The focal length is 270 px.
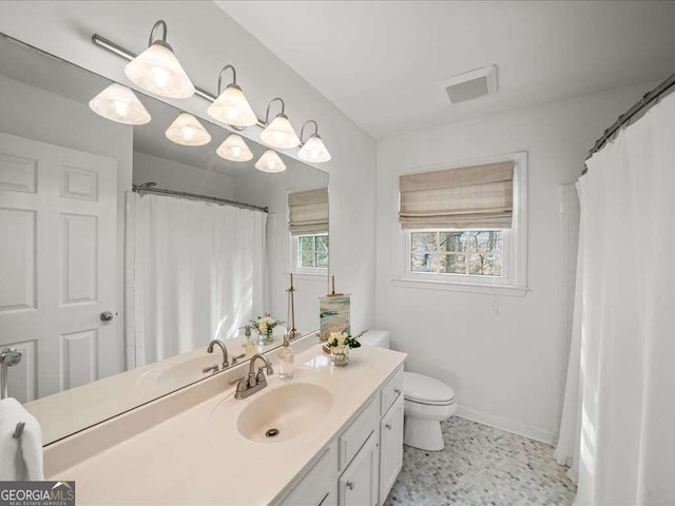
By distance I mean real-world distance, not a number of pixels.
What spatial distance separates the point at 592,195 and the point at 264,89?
1843 mm

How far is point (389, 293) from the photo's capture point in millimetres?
2580

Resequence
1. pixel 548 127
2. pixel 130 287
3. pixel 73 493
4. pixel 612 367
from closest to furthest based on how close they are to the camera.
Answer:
pixel 73 493
pixel 130 287
pixel 612 367
pixel 548 127

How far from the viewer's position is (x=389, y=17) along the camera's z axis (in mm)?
1279

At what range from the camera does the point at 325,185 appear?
189 centimetres

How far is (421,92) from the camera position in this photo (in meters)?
1.87

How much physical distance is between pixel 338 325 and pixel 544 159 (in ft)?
6.22

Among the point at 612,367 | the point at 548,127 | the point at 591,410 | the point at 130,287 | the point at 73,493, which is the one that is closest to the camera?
the point at 73,493

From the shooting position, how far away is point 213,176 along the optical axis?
124 cm

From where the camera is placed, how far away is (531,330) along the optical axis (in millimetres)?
2025

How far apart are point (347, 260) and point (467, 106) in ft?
4.79

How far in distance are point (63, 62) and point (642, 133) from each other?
1.91 m

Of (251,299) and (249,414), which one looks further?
(251,299)

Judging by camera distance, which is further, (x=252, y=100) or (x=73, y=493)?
(x=252, y=100)

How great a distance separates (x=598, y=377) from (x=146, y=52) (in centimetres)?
214

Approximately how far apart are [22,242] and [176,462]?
2.37 feet

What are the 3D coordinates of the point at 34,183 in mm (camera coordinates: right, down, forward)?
(-817, -186, 741)

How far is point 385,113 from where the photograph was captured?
2148mm

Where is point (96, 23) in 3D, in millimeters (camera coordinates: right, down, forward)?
(-751, -715, 856)

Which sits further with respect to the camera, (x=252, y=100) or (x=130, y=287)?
(x=252, y=100)

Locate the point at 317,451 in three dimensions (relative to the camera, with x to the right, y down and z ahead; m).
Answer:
(-0.06, 0.59, 0.82)

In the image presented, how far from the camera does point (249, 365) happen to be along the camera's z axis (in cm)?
123

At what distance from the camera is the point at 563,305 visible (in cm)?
193
